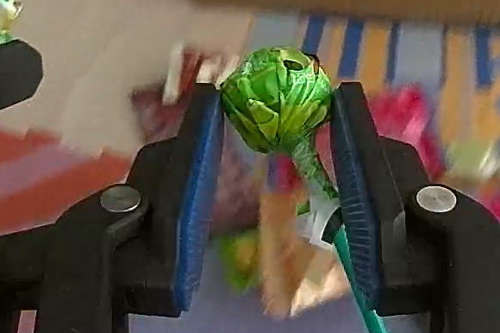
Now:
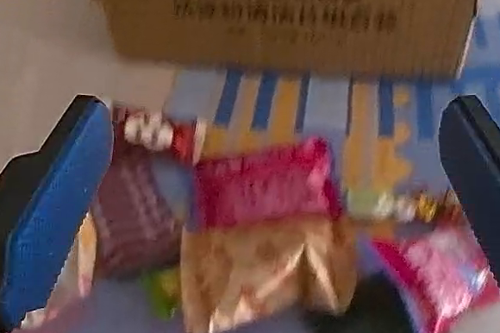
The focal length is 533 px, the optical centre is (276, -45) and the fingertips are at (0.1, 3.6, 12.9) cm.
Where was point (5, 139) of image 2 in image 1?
[61, 85]
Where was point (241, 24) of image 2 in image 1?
out of view
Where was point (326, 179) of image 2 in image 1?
[423, 134]
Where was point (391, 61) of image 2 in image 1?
[490, 7]
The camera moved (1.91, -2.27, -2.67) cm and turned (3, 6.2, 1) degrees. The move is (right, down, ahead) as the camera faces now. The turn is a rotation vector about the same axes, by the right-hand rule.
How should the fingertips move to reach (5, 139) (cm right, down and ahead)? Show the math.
Same point in image 1: (61, 85)
Lens distortion: too large to triangulate
Depth by eye: about 30.2 cm
Right of the camera: about -17.8 cm
Down from the camera: about 12.0 cm
From the fingertips = (right, down, depth) - fingertips = (-17.8, 12.0, 30.2) - (0.1, 3.6, 12.9) = (-17.9, 8.4, 17.3) cm
If I closed now, would that point be between the fingertips? no
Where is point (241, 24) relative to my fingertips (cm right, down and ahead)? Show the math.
Same point in image 1: out of view, so can't triangulate
Depth by eye: about 32.2 cm
Right of the camera = (x - centre x) * depth / focal length = (241 - 276) * 32.2 / 533 = -2.1 cm
Down from the camera = (y - centre y) * depth / focal length = (24 - (-45)) * 32.2 / 533 = 4.2 cm
From the fingertips = (right, down, depth) - fingertips = (-2.1, 4.2, 32.2) - (0.1, 3.6, 12.9) = (-2.2, 0.6, 19.3) cm
If I closed now, would that point be between the fingertips? no
